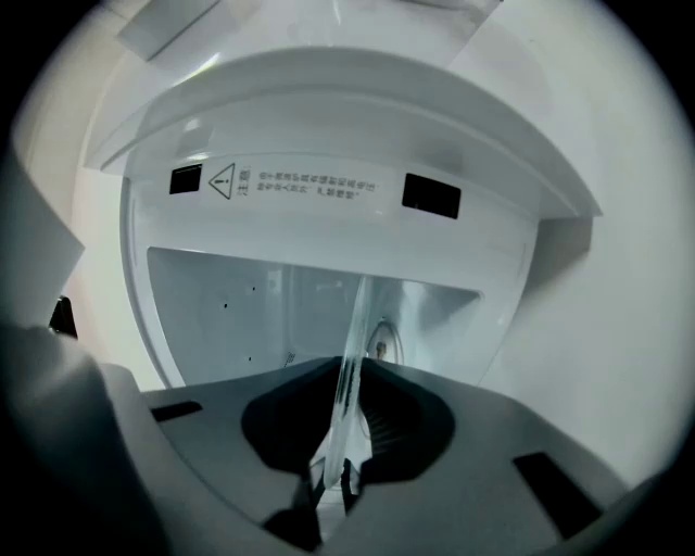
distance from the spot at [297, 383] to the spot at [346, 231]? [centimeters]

7.2 cm

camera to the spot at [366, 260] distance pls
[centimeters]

7.7 cm

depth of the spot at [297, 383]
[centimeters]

6.3 cm

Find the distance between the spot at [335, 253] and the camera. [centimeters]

7.7 cm

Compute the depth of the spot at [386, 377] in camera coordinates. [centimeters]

7.6 cm

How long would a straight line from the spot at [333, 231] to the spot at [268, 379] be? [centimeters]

7.4 cm

